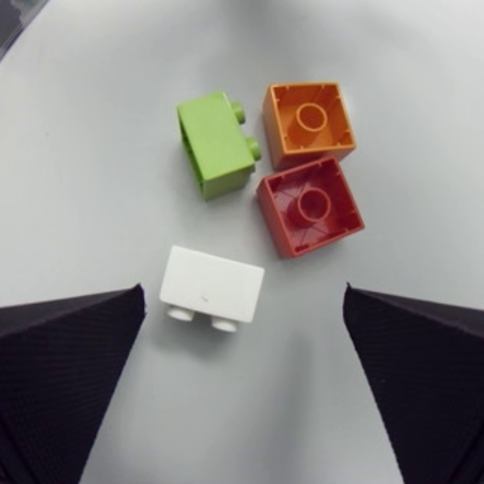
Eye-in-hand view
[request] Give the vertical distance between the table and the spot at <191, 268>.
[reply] Around 0.031 meters
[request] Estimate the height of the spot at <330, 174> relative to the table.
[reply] Around 0.019 meters
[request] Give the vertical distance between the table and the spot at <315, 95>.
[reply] Around 0.019 meters
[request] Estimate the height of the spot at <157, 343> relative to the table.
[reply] Around 0.000 meters
